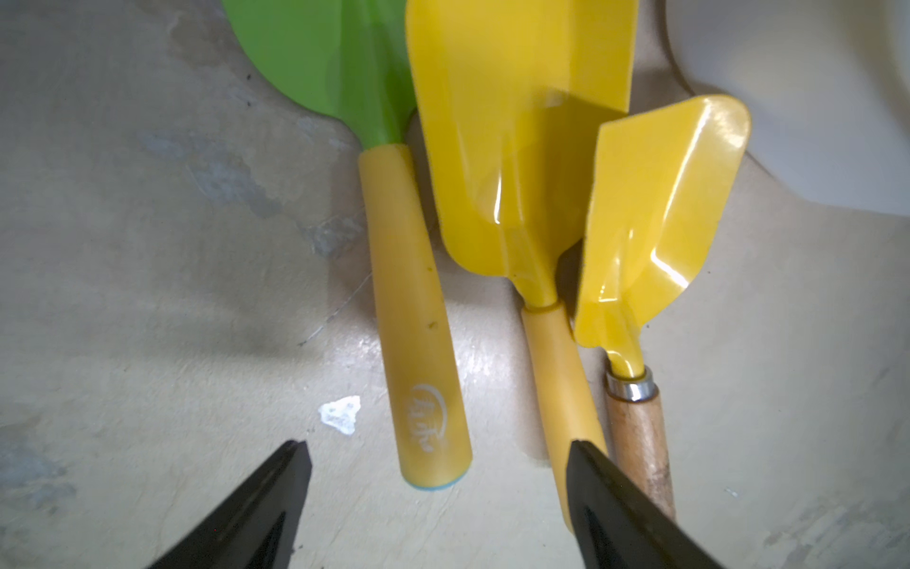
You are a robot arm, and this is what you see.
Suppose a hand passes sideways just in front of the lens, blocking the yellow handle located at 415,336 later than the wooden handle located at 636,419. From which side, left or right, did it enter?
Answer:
right
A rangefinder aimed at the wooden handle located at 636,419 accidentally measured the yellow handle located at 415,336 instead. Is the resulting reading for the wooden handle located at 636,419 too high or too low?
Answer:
too low
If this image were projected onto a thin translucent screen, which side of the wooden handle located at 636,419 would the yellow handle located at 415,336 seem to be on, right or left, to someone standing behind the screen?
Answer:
right
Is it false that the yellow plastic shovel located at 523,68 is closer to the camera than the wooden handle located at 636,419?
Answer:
no
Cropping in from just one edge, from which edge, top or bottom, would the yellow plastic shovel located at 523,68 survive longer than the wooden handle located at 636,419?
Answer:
bottom
